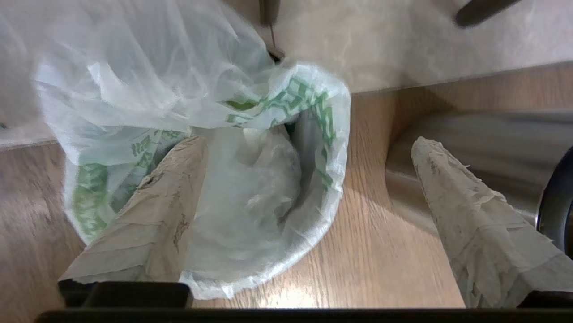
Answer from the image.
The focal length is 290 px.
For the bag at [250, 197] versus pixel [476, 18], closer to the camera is the bag at [250, 197].
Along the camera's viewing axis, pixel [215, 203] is 23.4 centimeters out.
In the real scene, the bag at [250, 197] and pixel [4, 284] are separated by 58.1 centimeters, point to point.
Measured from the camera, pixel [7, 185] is 49.6 centimeters away.
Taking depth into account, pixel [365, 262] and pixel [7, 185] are 66.1 centimeters apart.
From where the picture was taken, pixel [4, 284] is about 51.1 centimeters away.
